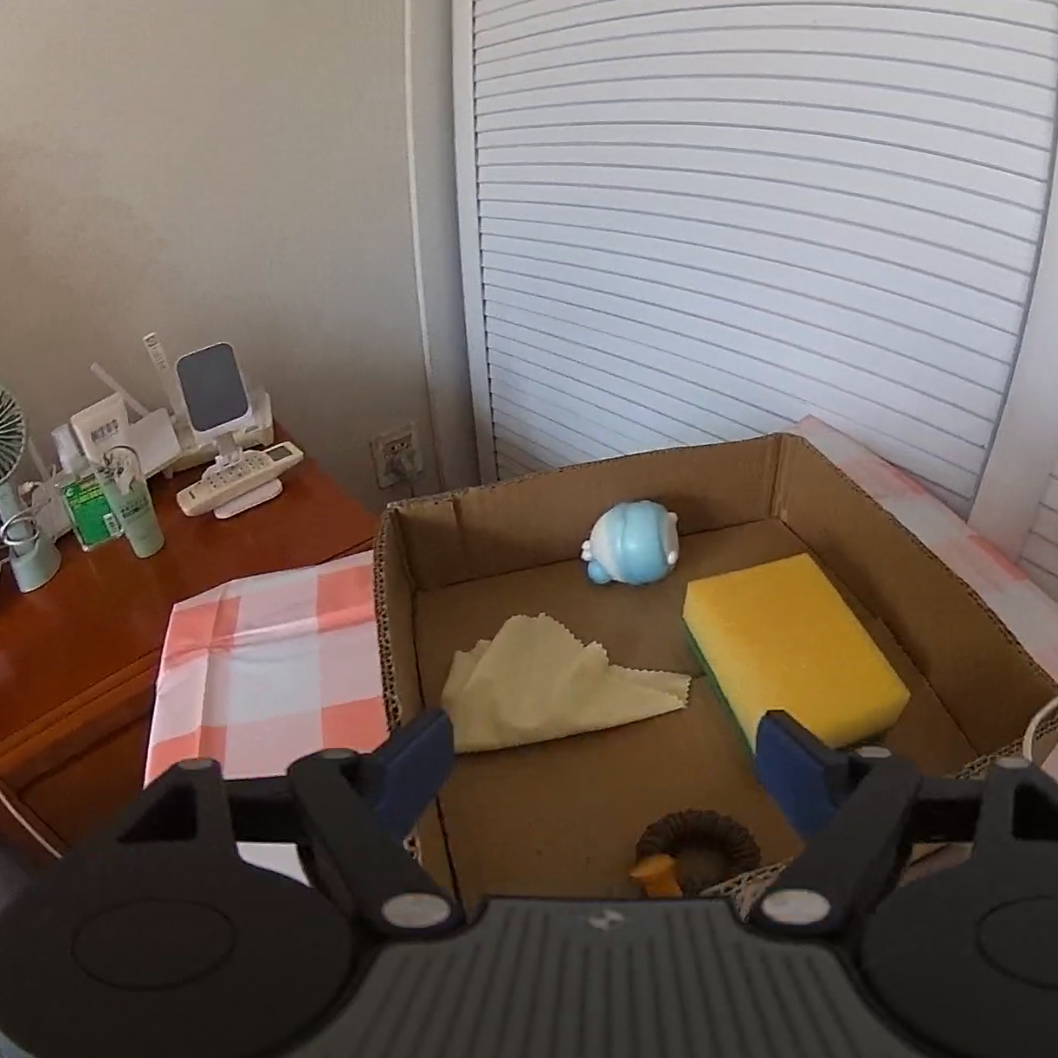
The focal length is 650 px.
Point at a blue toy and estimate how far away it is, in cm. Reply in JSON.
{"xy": [633, 545], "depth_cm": 33.2}
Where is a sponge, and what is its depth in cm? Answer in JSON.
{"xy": [791, 649], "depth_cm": 26.9}
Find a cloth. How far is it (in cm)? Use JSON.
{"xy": [558, 697], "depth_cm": 27.5}
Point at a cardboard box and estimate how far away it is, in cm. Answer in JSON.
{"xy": [995, 628], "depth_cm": 24.0}
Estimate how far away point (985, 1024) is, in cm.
3.6
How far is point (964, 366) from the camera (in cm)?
42.8
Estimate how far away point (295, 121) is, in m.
0.594
